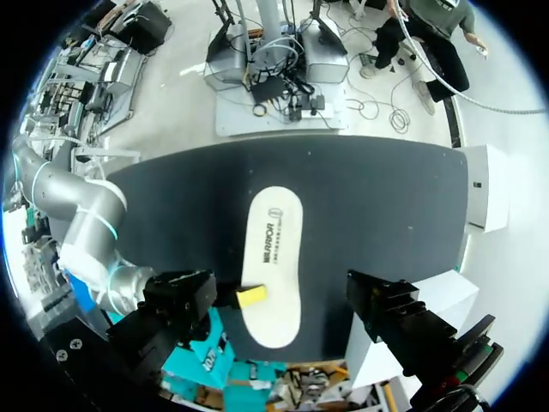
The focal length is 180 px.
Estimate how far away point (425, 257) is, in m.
0.366
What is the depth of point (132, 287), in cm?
18.6
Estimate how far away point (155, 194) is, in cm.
39.4
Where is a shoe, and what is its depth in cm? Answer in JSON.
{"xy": [369, 72], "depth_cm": 89.7}
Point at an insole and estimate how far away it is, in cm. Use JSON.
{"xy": [275, 216], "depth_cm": 21.8}
